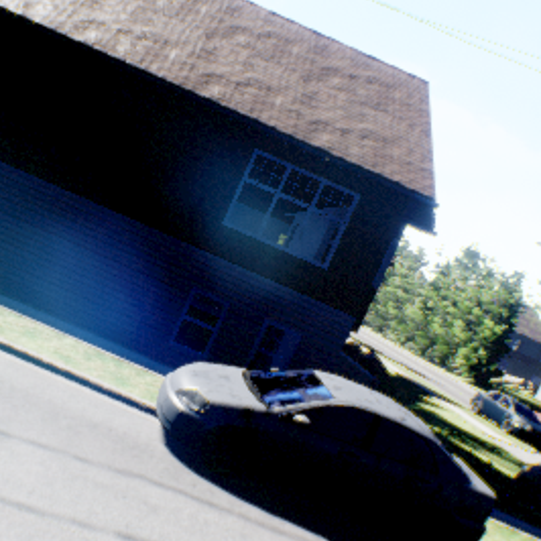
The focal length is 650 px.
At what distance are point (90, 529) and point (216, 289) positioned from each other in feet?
35.9

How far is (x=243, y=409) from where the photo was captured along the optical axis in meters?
8.71

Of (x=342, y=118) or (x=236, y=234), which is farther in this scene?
(x=342, y=118)

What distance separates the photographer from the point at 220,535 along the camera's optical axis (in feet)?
22.6

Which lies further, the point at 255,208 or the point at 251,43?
the point at 255,208

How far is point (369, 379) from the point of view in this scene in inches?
1108

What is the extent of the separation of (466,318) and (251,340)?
59436 mm

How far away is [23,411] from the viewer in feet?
24.8

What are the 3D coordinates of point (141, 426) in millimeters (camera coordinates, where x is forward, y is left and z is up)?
(9161, 1881, -2220)

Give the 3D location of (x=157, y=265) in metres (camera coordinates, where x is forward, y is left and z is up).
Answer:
(16.23, 2.92, 0.14)

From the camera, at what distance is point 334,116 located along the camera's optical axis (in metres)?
17.8

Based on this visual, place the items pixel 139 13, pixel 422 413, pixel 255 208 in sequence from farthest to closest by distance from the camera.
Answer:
pixel 255 208
pixel 422 413
pixel 139 13

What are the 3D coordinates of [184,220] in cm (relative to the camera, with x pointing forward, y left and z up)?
(1626, 225, 127)

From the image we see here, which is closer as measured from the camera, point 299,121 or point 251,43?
point 299,121

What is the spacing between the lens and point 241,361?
657 inches

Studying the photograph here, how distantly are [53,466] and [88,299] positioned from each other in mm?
9878

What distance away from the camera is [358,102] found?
1903 centimetres

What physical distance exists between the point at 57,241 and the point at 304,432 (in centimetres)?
951

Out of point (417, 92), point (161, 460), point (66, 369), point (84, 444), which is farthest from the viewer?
point (417, 92)

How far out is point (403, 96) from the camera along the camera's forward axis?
67.5 ft

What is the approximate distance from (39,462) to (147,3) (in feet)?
50.0

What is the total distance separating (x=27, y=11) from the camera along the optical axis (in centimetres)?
1535

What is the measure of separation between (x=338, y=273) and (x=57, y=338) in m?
7.93
